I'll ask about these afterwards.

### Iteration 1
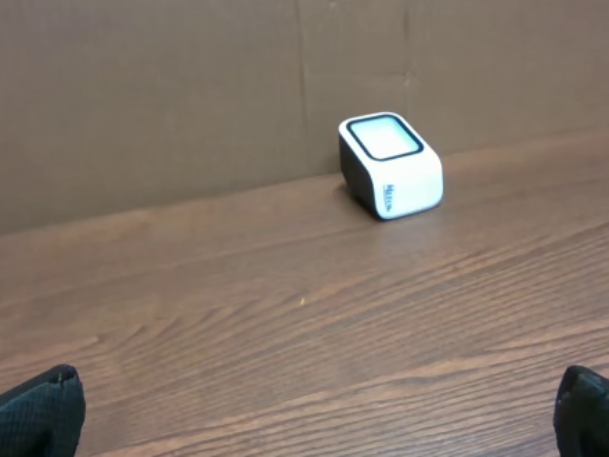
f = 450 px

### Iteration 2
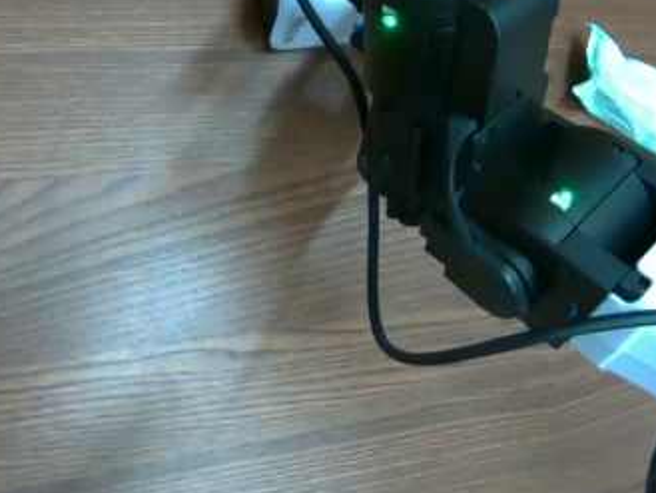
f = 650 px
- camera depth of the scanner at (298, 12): 17.8 inches.
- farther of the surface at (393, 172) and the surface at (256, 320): The surface at (256, 320).
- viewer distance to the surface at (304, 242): 18.8 inches.
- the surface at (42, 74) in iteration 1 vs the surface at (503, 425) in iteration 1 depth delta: 10.2 inches.
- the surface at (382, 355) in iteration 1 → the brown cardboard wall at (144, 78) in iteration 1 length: 17.3 inches.
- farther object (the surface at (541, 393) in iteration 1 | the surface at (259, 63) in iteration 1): The surface at (259, 63) in iteration 1.
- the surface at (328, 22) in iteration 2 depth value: 18.3 inches.
